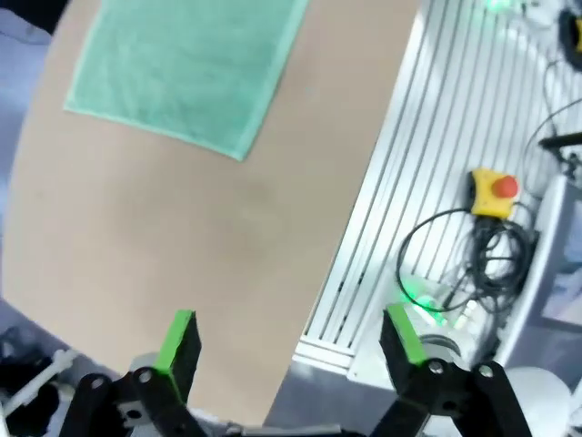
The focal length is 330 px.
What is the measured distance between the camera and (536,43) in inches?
19.80

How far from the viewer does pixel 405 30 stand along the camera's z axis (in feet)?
1.31

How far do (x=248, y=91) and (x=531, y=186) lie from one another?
57.8cm

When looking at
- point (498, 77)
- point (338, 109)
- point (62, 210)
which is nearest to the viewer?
point (338, 109)

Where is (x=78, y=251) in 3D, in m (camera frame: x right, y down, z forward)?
(-0.351, 0.046, 0.468)

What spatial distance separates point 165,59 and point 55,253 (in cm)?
37.5

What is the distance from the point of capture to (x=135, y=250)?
18.16 inches

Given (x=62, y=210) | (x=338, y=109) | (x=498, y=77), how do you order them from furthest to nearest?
(x=498, y=77), (x=62, y=210), (x=338, y=109)

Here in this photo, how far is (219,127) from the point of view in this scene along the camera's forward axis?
16.99 inches

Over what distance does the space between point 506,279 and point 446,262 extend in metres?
0.15

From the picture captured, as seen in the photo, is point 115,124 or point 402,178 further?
point 402,178

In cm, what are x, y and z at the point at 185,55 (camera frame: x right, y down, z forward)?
(-15.2, -24.4, 42.0)

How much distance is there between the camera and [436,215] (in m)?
0.56

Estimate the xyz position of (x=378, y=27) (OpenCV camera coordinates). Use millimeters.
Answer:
(126, -280, 402)

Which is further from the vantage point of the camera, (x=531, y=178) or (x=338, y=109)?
(x=531, y=178)

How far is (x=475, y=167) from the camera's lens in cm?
55.4

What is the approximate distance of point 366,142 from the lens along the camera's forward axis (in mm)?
425

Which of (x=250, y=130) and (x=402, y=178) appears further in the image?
(x=402, y=178)

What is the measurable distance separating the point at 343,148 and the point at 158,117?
0.27 m

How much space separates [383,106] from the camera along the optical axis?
0.42m

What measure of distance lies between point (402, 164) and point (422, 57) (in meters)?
0.21

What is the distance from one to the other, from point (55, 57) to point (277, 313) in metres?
0.59

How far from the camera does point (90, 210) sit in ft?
1.50
